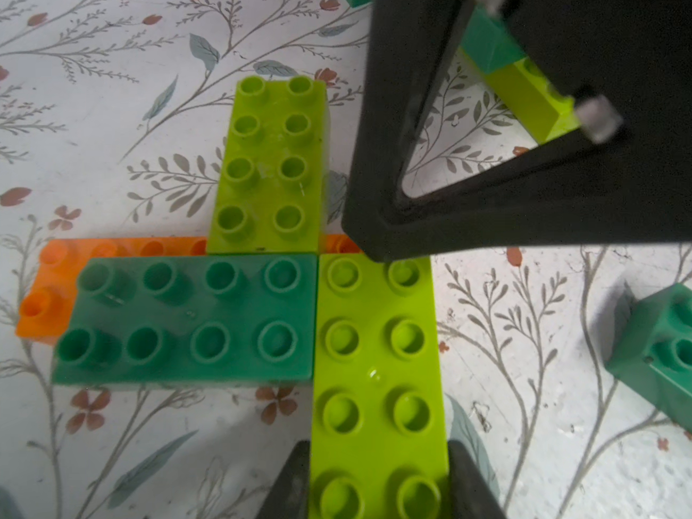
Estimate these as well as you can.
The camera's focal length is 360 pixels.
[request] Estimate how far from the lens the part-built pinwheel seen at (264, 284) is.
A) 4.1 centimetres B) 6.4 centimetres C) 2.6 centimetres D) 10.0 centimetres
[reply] D
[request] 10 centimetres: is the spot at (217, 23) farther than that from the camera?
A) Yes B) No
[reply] A
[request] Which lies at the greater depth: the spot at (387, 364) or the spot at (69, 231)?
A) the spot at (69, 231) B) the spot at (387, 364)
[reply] A
